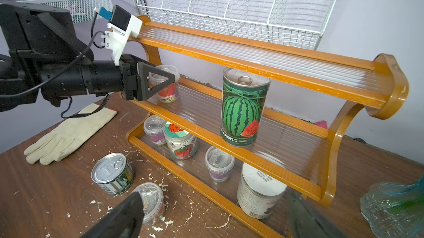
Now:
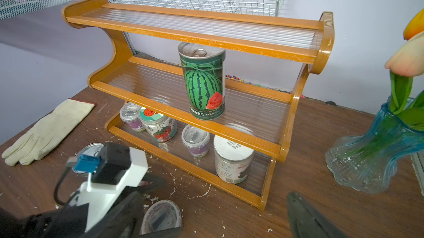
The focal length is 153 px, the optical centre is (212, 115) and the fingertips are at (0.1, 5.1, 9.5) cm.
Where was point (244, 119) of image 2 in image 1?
[276, 150]
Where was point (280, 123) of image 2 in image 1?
[318, 160]
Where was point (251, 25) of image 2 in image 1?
[298, 57]
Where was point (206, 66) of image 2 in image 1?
[252, 94]
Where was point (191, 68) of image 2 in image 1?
[235, 94]
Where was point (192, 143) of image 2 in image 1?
[216, 167]
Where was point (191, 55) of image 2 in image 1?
[237, 81]
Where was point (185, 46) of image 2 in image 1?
[229, 71]
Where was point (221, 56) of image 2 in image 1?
[267, 86]
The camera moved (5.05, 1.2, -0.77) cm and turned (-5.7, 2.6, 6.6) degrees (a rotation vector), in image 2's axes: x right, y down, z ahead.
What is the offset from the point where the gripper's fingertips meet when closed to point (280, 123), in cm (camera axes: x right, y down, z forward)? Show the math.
In image 1: (318, 160)
Lens distortion: small
With the camera's turn undone = (318, 160) rotated by (5.7, -2.6, -6.6) degrees = (309, 131)
Parallax in x = 309 - 280 = 29 px
Pixels from centre = 309 - 212 = 97 px
Depth = (focal length · move right - pixels from centre · move ahead) / parallax = (153 · 5.05 - 97 · (-0.77)) / 29 = (772.65 - (-74.69)) / 29 = 847.34 / 29 = 29.2 cm
Right of the camera = (x - centre x) · depth / focal length = (280 - 212) · 29.2 / 153 = 13.0 cm
Down from the camera = (y - centre y) · depth / focal length = (123 - 115) · 29.2 / 153 = 1.5 cm
From the fingertips = (right, down, depth) - fingertips = (13.0, 1.5, 29.2) - (0.1, 5.1, 9.5) = (12.9, -3.6, 19.7) cm
If I closed now, would that point be between the fingertips? no
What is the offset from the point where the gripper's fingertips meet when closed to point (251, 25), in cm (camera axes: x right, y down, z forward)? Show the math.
In image 1: (298, 57)
Lens distortion: small
With the camera's turn undone = (298, 57) rotated by (5.7, -2.6, -6.6) degrees = (285, 31)
Parallax in x = 285 - 251 = 34 px
Pixels from centre = 285 - 212 = 73 px
Depth = (focal length · move right - pixels from centre · move ahead) / parallax = (153 · 5.05 - 73 · (-0.77)) / 34 = (772.65 - (-56.21)) / 34 = 828.86 / 34 = 24.4 cm
Right of the camera ≈ 6.2 cm
Down from the camera ≈ -13.4 cm
From the fingertips = (right, down, depth) - fingertips = (6.2, -13.4, 24.4) - (0.1, 5.1, 9.5) = (6.1, -18.5, 14.9) cm
If I closed now, would that point be between the fingertips? no
